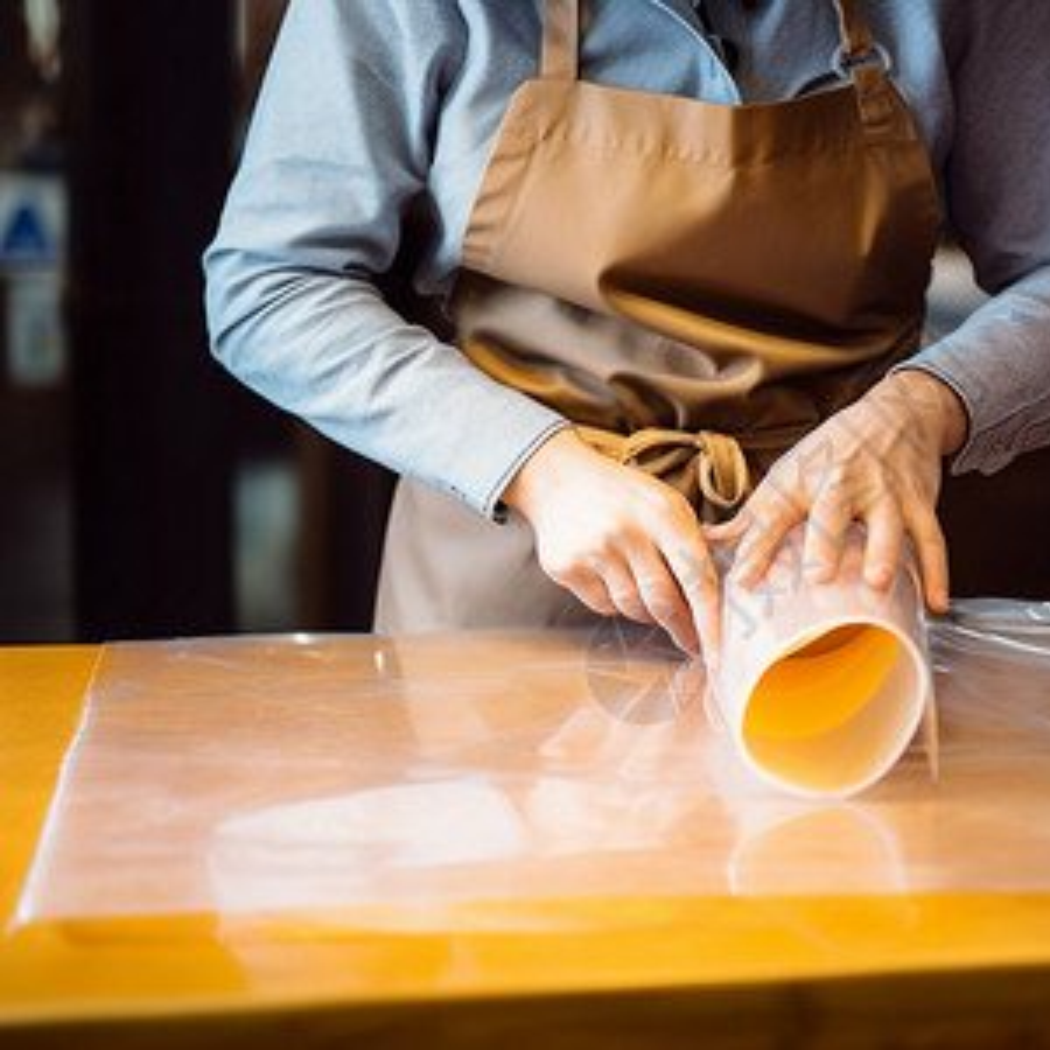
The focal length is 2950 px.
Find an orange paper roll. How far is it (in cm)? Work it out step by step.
Location: (824, 673)
Edges: (820, 796), (852, 530)
Apparent size = sqrt((852 - 820)^2 + (796 - 530)^2) = 268 px
True size ≈ 13.5 cm
Distance from the camera = focal length * true size / apparent size = 2950 * 13.5 / 268 = 148.6 cm
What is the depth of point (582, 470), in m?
1.592
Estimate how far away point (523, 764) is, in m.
1.471
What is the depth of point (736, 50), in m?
1.778
